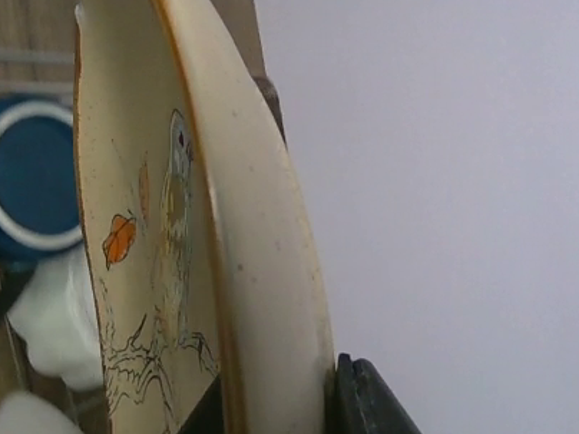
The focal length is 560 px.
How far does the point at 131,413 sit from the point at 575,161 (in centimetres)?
44.5

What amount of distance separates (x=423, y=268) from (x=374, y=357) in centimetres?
12.4

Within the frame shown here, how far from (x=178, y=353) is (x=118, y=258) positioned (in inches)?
1.80

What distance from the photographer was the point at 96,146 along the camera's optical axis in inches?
7.51

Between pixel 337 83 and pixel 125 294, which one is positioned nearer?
pixel 125 294

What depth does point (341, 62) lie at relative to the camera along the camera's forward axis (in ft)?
1.933

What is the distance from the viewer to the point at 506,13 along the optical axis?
49.6cm

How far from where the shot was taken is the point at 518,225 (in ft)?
1.730

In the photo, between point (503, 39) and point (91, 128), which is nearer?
point (91, 128)

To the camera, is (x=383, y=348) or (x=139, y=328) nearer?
(x=139, y=328)

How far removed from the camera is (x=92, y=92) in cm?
18.1

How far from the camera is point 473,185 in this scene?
0.542 meters

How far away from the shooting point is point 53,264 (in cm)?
32.2

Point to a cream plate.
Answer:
[191, 205]

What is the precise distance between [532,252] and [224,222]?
0.512 meters

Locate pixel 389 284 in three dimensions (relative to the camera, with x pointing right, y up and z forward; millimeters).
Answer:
(108, -73, 610)

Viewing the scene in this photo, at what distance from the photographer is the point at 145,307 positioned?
0.599 feet

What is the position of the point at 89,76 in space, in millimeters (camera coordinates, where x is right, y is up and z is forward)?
(-65, 46, 178)
